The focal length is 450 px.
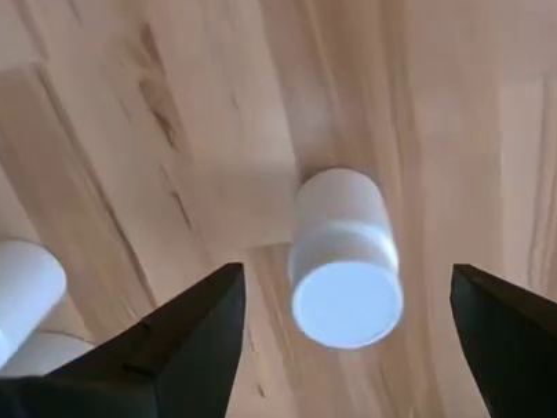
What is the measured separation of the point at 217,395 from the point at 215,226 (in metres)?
0.129

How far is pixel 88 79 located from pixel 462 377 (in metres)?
0.239

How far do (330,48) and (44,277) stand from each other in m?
0.168

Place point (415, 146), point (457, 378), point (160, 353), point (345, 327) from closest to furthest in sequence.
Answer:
1. point (160, 353)
2. point (345, 327)
3. point (415, 146)
4. point (457, 378)

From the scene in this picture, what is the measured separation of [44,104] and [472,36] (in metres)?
0.173

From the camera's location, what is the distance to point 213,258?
0.219 metres

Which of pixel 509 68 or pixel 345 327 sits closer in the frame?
pixel 345 327

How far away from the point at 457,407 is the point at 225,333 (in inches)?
8.73

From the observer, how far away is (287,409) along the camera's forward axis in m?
0.264

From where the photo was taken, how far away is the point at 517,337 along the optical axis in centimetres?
7.5

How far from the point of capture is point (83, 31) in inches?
6.91

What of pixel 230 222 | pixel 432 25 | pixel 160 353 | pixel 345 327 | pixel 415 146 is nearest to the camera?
pixel 160 353

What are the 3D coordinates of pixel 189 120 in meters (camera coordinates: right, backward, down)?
(-0.036, -0.188, -0.037)

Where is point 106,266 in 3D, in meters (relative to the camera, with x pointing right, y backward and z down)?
(-0.083, -0.225, 0.028)

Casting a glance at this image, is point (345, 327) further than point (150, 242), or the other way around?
point (150, 242)

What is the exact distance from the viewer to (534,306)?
0.253 ft

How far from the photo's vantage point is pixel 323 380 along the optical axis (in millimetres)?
251

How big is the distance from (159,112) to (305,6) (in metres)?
0.073

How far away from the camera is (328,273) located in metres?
0.131

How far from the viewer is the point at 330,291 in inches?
5.25

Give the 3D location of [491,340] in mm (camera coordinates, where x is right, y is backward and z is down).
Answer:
(41, -84, 25)

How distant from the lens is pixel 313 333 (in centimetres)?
13.9

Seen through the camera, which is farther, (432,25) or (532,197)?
(532,197)
